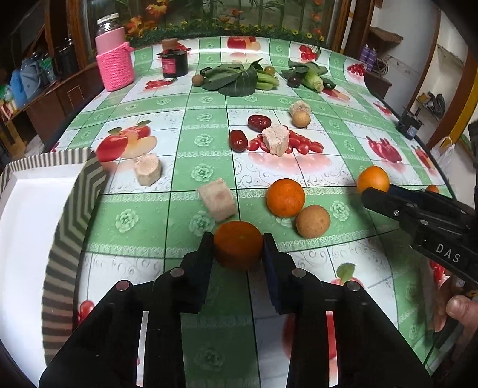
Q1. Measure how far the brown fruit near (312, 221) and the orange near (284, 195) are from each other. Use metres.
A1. Around 0.029 metres, point to point.

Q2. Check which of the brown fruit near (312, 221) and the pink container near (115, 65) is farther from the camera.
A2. The pink container, I'd say.

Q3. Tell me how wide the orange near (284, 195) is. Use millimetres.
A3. The orange near (284, 195): about 31 millimetres.

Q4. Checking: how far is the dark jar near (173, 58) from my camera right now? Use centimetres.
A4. Around 28.2 centimetres.

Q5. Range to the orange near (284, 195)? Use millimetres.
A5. Roughly 134 millimetres from the viewpoint.

